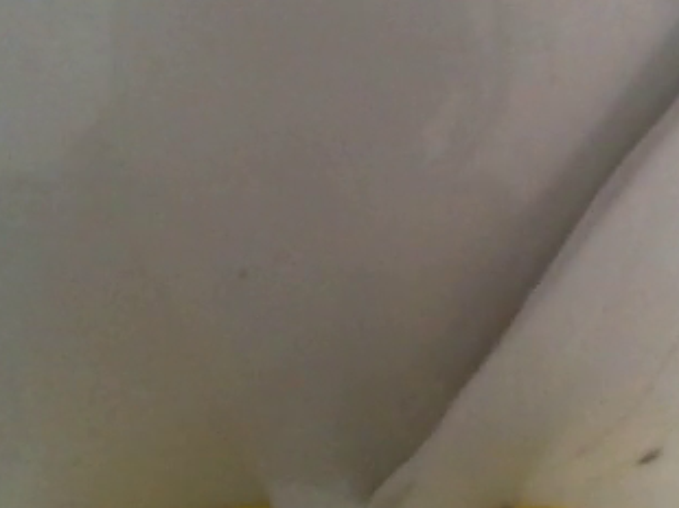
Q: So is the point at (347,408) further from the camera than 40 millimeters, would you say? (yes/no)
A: yes
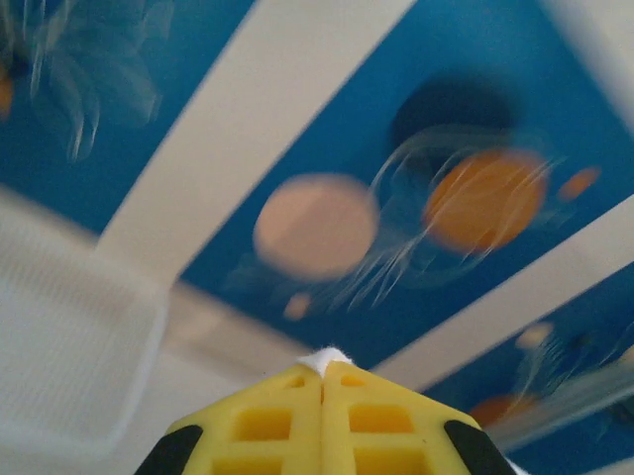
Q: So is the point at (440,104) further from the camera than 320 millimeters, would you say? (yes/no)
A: yes
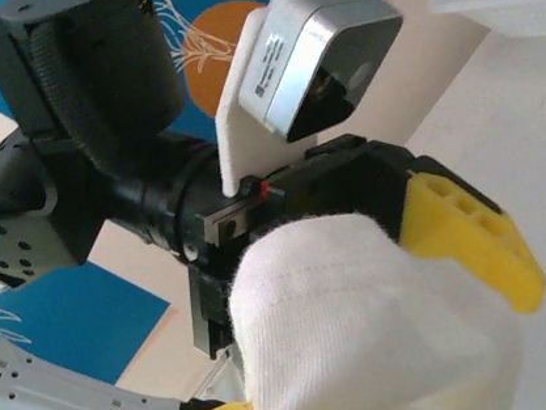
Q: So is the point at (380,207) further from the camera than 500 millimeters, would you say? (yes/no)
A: no
